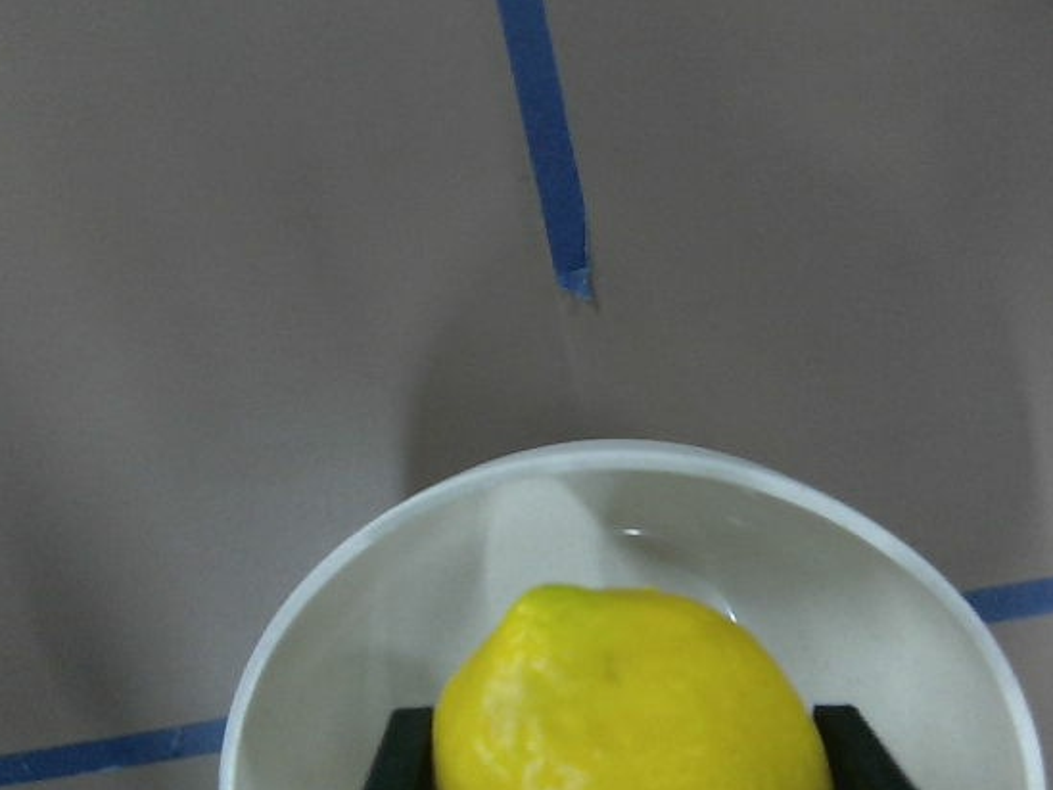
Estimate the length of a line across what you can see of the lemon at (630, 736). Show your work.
True span ~ 5.9 cm
Edges: (434, 736), (816, 736)
Span in the image = 816 - 434 = 382 px
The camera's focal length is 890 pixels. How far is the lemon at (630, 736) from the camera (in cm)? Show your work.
Distance = focal length * true span / span in the image = 890 * 5.9 / 382 = 13.7 cm
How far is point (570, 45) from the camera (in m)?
0.194
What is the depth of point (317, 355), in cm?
21.6
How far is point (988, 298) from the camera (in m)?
0.201
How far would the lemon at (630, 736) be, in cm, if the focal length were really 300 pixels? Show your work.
Distance = focal length * true span / span in the image = 300 * 5.9 / 382 = 4.6 cm
